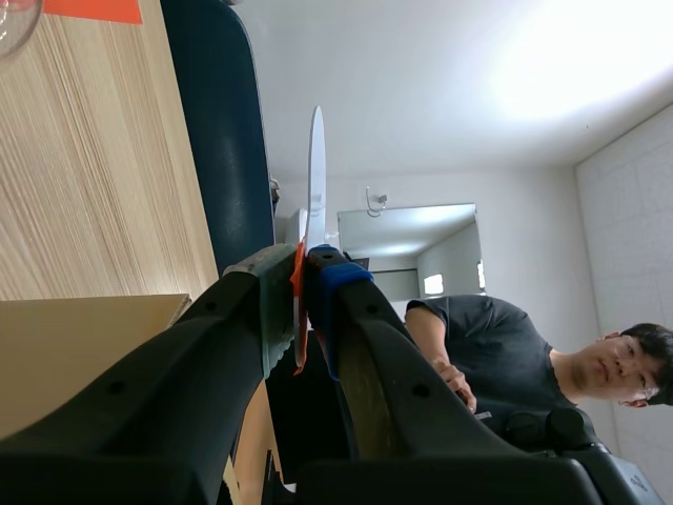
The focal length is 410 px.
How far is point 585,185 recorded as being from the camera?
279.2 centimetres

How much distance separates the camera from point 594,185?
2692 mm

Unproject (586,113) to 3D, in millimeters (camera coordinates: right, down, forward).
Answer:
(1297, -730, 2166)

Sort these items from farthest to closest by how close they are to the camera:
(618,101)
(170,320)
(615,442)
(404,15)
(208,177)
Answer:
(615,442) → (618,101) → (404,15) → (208,177) → (170,320)

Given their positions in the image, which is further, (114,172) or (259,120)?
(259,120)

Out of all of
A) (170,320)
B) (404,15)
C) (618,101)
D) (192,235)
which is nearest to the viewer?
(170,320)

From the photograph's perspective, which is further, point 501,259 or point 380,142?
point 501,259

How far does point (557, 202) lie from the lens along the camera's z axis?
9.433 ft

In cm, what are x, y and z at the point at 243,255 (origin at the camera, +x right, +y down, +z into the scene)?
(-15.0, 0.7, 62.4)

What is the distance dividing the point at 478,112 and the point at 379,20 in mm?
884

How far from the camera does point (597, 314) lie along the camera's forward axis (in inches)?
108.34

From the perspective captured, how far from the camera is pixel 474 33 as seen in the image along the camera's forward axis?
1.55 metres

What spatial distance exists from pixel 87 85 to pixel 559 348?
10.032 feet

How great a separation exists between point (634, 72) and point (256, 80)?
1.98 metres

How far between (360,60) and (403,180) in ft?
4.42

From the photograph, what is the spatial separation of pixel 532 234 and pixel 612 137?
762mm

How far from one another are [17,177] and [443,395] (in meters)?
0.26

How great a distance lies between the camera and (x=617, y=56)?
1.71 metres

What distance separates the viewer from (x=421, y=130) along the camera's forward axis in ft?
7.58

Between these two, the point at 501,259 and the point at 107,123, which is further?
the point at 501,259

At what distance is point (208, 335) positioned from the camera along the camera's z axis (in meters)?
0.08

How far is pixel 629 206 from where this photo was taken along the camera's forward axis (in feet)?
7.89

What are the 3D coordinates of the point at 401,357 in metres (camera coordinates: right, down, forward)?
(0.010, 0.019, 0.073)
